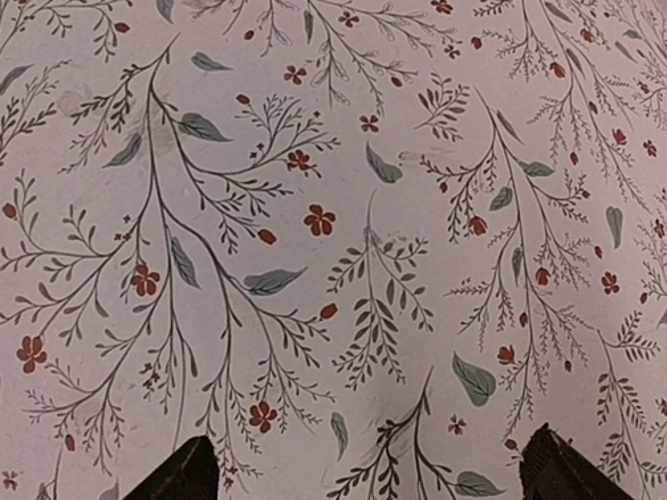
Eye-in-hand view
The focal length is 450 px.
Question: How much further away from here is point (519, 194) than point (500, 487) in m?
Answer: about 0.049 m

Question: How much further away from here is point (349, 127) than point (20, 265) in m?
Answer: about 0.055 m

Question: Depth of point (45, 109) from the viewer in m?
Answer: about 0.223 m

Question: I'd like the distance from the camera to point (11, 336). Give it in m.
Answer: about 0.191 m

